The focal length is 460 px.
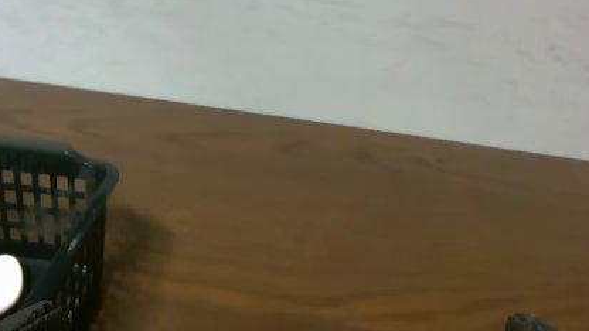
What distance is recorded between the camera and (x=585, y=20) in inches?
21.43

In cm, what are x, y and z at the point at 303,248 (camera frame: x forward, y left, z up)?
(39.0, -0.8, -7.0)

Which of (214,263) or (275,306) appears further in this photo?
(214,263)

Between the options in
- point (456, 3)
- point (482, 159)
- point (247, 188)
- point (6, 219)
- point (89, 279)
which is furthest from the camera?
point (482, 159)

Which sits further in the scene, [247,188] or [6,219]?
[247,188]

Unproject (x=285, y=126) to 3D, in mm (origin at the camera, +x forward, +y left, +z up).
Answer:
(598, 12, 50)

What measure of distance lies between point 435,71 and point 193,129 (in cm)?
30.5

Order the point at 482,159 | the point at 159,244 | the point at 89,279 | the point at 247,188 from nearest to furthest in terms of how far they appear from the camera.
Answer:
the point at 89,279
the point at 159,244
the point at 247,188
the point at 482,159

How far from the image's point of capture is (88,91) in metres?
0.59

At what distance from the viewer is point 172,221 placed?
39.4 centimetres

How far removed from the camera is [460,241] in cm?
43.2

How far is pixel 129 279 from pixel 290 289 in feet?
0.39

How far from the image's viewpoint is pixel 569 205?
521 millimetres

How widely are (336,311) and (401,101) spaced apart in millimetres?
340

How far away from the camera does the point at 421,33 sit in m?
0.55

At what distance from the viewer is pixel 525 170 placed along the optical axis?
1.923ft

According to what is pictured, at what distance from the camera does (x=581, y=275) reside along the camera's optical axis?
0.41 m

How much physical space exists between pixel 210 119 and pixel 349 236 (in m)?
0.26

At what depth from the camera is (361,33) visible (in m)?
0.55

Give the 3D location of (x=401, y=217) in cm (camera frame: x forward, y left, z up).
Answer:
(45.4, -10.5, -5.1)

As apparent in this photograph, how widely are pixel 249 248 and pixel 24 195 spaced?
0.17 metres

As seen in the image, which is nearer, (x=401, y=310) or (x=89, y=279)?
(x=89, y=279)

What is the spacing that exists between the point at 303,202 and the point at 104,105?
29.9 centimetres
